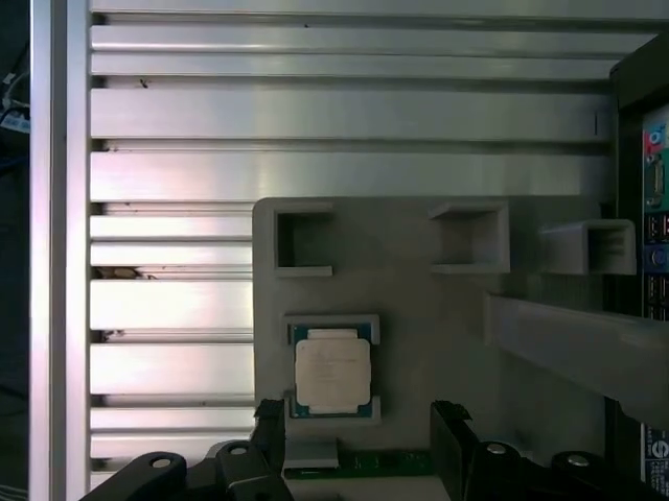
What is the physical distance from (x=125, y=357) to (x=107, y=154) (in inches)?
4.96

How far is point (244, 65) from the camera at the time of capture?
257 mm

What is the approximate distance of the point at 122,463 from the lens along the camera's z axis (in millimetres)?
255

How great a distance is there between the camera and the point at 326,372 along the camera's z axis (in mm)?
236

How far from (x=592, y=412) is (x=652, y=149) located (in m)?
0.163

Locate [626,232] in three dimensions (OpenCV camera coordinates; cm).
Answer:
(15.6, -1.3, 21.8)

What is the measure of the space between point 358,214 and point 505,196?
9.2cm

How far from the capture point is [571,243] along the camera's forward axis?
224 millimetres

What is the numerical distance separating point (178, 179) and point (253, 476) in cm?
20.6

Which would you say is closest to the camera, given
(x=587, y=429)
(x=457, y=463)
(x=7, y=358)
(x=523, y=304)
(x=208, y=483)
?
(x=208, y=483)

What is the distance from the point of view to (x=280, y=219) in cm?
22.2

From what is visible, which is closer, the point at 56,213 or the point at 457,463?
the point at 457,463

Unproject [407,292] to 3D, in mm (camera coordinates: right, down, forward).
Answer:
(44, 23, 252)

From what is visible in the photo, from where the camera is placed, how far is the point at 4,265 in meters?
1.031

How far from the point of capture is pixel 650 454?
0.801ft

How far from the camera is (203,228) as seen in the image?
0.256m

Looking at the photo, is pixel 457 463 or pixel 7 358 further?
pixel 7 358

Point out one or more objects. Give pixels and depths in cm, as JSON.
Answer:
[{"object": "cpu", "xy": [331, 372], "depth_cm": 23.6}]
